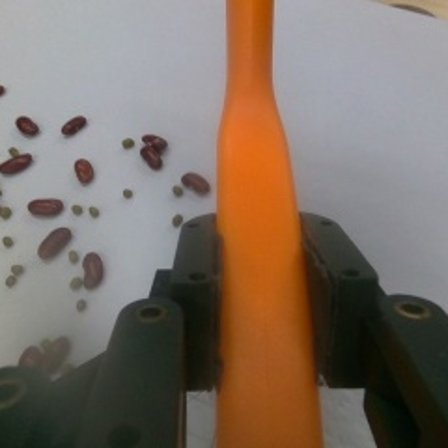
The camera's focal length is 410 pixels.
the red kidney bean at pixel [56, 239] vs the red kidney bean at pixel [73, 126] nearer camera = The red kidney bean at pixel [56, 239]
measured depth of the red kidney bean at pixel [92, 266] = 17.4 cm
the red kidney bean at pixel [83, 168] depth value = 20.3 cm
